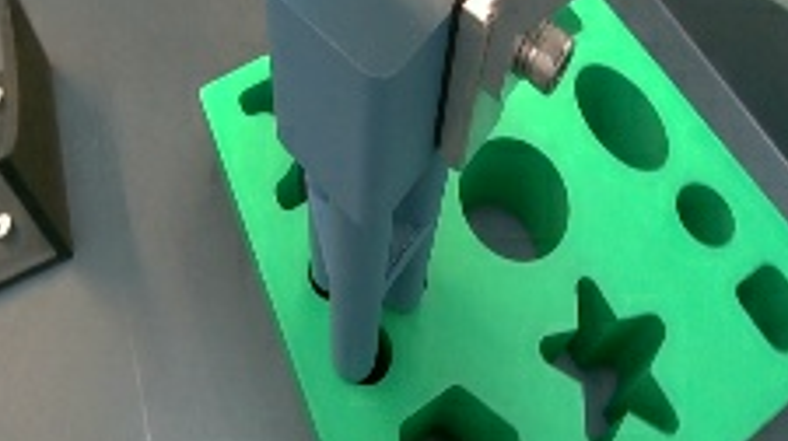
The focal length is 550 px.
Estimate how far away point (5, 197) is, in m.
0.32
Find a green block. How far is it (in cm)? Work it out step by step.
Location: (653, 264)
Edge pixels: (294, 370), (771, 207)
Size in pixels = √((771 - 294)² + (370 - 207)²) = 504 px
Physical size ≈ 23.4 cm
Distance = focal length × physical size / size in pixels = 550 × 23.4 / 504 = 25.5 cm
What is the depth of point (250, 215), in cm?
25.9
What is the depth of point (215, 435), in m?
0.26
